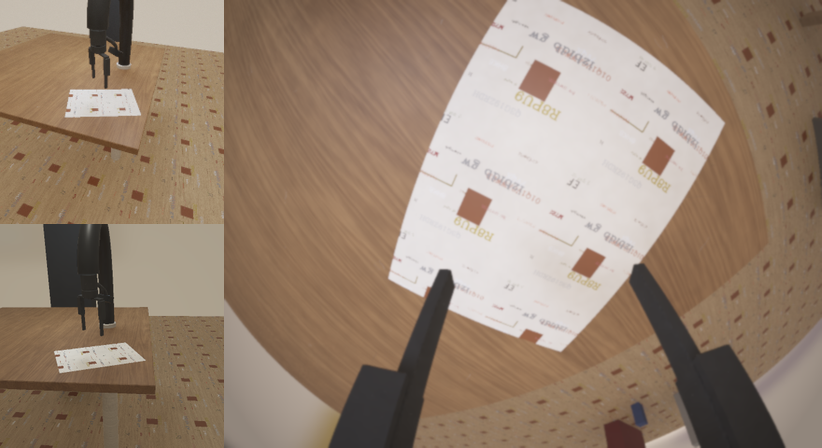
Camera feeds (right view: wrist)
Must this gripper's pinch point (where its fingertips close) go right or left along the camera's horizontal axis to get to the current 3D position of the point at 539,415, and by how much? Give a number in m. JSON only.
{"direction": "right", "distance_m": 0.147}

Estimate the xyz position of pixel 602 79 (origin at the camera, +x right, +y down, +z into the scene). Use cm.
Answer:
(5.9, -10.8, 15.7)

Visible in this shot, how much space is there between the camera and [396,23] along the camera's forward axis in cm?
13.8

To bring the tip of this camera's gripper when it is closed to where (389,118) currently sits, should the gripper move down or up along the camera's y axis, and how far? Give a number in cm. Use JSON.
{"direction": "up", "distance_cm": 11.3}

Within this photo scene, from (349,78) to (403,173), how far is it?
10.7 centimetres

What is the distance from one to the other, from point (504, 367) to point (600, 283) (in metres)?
0.17

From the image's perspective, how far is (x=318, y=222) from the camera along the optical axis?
0.21 m

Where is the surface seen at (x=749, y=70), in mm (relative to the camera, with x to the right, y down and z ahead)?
(1241, -842, 763)

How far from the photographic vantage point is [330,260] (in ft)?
0.75

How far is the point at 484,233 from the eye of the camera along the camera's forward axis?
207mm

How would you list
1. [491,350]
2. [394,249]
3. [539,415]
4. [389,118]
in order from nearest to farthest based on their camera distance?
[389,118]
[394,249]
[491,350]
[539,415]

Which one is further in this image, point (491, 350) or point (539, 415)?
point (539, 415)

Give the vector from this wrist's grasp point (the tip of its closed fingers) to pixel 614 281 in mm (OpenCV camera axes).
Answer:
(77, 29, 106)

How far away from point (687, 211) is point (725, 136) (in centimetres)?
8.2

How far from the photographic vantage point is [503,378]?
0.29 meters

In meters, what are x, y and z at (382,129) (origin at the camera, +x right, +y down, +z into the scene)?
(-0.117, -0.079, 0.174)

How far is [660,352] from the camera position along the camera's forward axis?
4.982 ft

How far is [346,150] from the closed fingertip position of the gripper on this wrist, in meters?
0.21

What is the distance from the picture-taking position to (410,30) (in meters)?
0.14

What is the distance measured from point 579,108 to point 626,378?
2.16 metres

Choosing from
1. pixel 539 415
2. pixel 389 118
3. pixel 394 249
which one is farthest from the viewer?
pixel 539 415

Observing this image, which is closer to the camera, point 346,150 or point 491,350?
point 346,150

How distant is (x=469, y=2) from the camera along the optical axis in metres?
0.13

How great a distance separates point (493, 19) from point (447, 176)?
0.13 metres

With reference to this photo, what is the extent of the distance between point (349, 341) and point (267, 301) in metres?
0.23

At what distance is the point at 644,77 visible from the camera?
15.3cm

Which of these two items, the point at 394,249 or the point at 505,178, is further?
the point at 394,249
